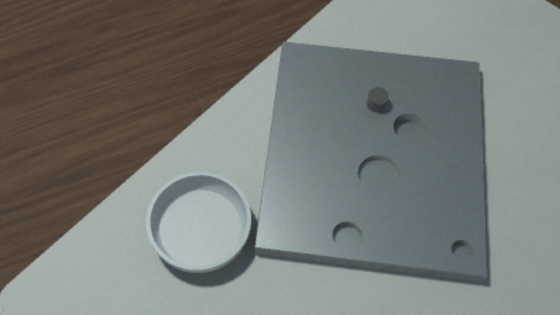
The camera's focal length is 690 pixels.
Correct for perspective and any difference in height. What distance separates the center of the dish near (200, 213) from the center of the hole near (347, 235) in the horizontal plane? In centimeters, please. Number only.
10
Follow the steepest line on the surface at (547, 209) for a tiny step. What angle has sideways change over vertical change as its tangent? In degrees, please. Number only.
90
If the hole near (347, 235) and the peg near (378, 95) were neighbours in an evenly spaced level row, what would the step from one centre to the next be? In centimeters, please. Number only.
10
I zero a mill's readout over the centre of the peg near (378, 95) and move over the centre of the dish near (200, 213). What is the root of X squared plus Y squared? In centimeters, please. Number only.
15
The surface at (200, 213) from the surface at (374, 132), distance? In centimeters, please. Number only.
13
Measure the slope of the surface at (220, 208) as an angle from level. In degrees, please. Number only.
0
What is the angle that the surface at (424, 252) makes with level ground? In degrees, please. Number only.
0
